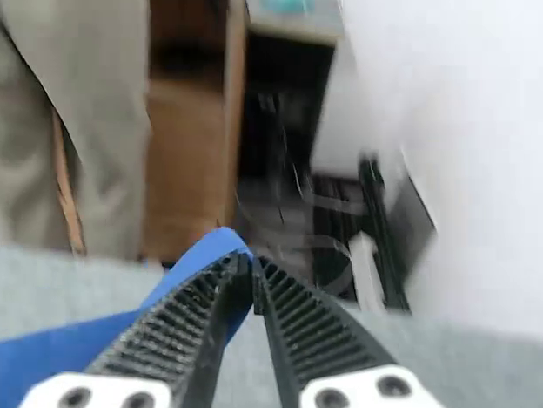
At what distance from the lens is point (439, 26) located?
94.5 cm

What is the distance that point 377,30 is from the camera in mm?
1273

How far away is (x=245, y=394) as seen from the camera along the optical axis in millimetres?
342

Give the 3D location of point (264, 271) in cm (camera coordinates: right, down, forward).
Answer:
(-0.2, 2.0, 11.8)

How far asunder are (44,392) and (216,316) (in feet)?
0.137

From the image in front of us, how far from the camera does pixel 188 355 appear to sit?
0.088 meters

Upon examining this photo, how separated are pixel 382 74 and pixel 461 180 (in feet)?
1.908

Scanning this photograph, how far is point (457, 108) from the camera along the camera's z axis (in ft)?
2.798

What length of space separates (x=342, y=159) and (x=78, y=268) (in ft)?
3.958

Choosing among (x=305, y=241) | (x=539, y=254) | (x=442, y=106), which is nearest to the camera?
(x=539, y=254)

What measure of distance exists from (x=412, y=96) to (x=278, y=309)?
3.565 ft

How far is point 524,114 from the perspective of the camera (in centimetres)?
65.1

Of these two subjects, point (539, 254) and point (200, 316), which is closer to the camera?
point (200, 316)

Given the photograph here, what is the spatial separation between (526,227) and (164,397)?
0.692 m

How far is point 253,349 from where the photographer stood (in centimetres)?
37.3

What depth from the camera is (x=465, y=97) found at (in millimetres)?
826

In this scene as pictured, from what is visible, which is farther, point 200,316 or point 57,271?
point 57,271

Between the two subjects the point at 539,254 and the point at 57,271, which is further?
the point at 539,254

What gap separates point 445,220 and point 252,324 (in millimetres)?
621

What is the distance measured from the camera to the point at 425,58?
3.304 feet

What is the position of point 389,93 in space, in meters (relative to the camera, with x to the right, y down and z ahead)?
(0.363, -0.340, 1.222)

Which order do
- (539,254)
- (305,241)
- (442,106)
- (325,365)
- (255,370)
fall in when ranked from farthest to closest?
(305,241), (442,106), (539,254), (255,370), (325,365)

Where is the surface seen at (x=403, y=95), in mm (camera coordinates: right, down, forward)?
(373, -307, 1122)
